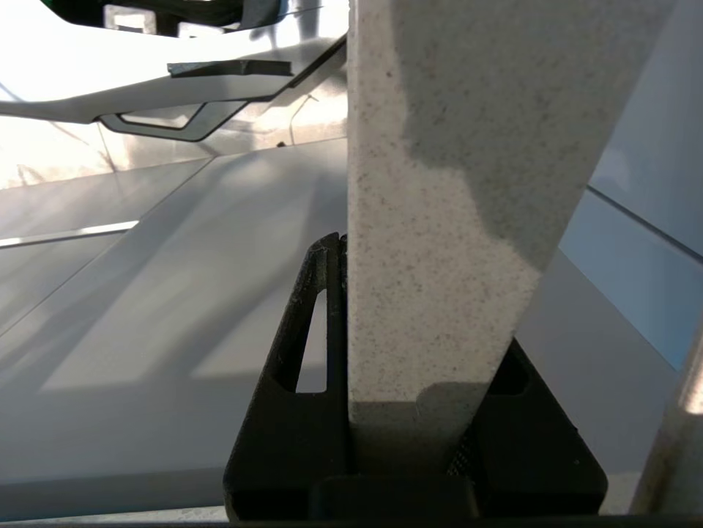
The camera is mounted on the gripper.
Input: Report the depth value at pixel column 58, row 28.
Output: Approx. 61.7 cm.
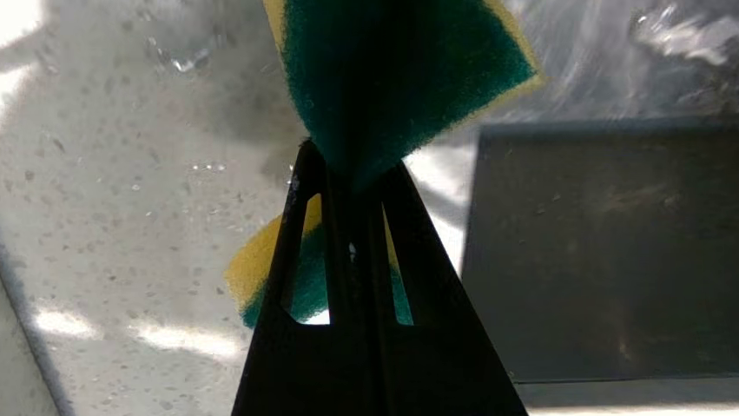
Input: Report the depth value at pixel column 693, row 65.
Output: Approx. 40.3 cm.
